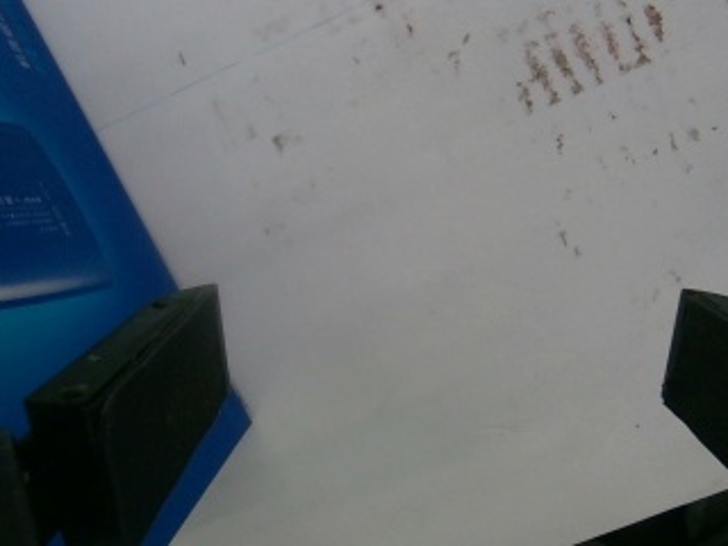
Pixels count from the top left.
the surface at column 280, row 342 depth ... 256 mm
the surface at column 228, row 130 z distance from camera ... 240 mm
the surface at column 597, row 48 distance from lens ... 220 mm
